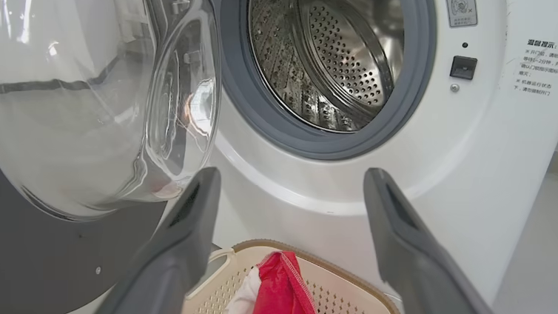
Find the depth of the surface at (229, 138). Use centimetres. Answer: 61
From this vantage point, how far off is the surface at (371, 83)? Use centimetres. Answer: 76
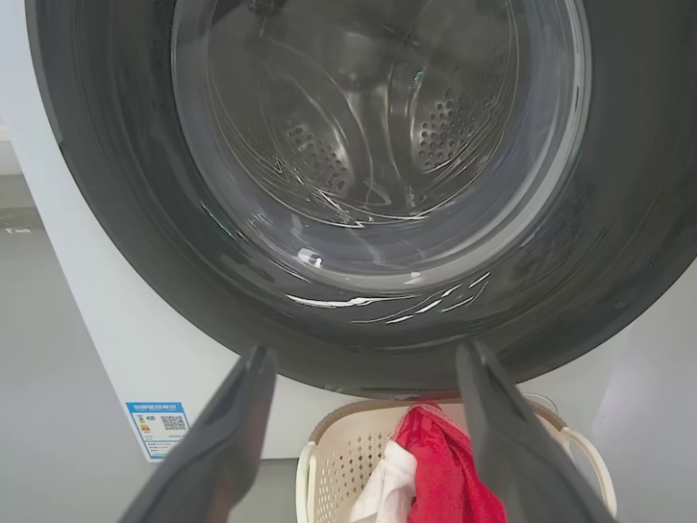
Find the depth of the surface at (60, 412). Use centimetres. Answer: 74
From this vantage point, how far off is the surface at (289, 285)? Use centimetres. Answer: 45
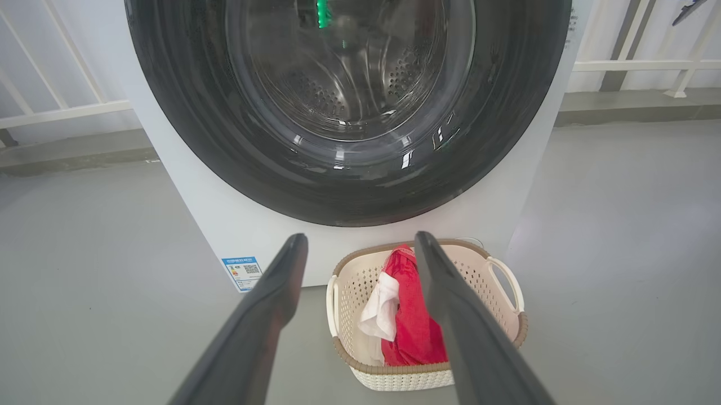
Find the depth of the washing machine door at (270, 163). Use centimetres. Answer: 40
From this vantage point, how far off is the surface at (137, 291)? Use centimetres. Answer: 68
